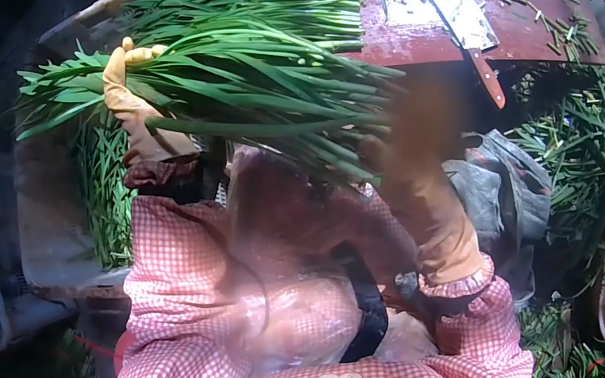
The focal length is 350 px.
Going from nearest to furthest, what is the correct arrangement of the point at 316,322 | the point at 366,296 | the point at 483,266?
the point at 483,266 → the point at 316,322 → the point at 366,296

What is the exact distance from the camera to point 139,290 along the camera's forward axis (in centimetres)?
30.9

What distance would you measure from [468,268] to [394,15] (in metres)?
0.447

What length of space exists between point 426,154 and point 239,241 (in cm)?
29.2

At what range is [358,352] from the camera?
0.334m

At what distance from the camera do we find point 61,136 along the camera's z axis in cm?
70.2

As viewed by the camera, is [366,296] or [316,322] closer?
[316,322]

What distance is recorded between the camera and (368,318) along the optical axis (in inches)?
13.81

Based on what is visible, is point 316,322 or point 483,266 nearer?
point 483,266

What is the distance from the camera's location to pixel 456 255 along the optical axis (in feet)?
0.993

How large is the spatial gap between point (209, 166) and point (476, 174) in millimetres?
459

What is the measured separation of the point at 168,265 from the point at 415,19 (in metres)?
0.551

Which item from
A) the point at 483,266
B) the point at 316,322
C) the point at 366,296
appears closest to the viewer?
the point at 483,266

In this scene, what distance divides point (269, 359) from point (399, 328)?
14.9 cm

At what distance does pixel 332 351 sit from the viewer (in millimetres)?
330

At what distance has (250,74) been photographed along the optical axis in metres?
0.280

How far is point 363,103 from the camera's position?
0.974 ft

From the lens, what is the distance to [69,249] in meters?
0.692

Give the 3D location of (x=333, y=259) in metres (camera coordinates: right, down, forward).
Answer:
(0.042, 0.093, 0.453)

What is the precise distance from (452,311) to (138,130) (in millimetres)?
376

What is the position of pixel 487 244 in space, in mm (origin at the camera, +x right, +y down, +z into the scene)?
(375, 102, 615)

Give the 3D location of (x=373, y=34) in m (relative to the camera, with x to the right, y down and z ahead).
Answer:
(0.129, -0.264, 0.546)
